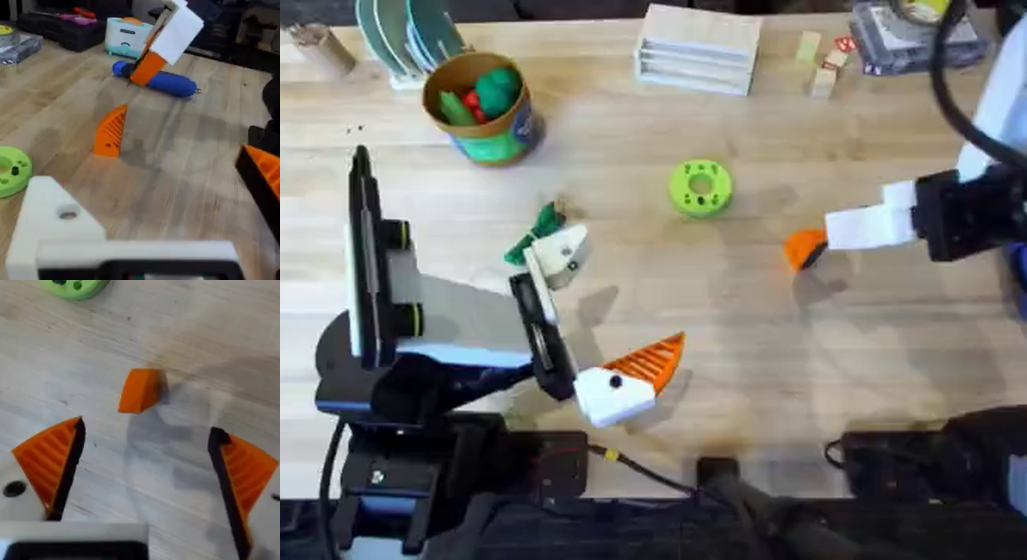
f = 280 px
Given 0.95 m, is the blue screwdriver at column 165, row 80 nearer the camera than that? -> yes
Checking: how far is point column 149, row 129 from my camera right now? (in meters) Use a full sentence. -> The camera is separated from point column 149, row 129 by 0.53 m.
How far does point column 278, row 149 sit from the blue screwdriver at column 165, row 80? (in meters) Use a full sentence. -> The blue screwdriver at column 165, row 80 and point column 278, row 149 sit about 0.29 m from each other.
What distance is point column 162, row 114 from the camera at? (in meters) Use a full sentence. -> The distance between the lens and point column 162, row 114 is 0.59 m.
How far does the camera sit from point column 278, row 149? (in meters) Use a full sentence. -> Point column 278, row 149 appears at a camera distance of 0.46 m.
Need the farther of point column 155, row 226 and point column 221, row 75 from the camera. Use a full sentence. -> Comparing point column 155, row 226 with point column 221, row 75, the object at greater depth is point column 221, row 75.
